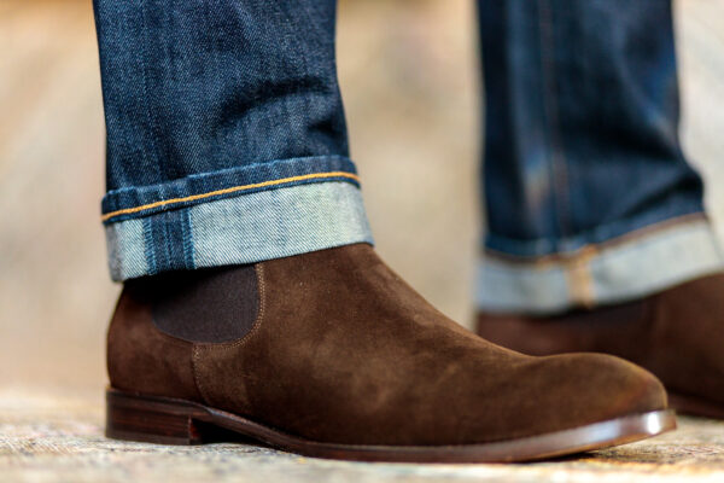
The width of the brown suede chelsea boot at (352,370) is 108 mm.
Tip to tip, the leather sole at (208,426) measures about 296 mm.
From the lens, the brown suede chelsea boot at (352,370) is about 579 mm away.
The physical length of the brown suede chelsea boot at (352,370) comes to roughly 293 mm.
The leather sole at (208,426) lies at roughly 635 mm from the camera.
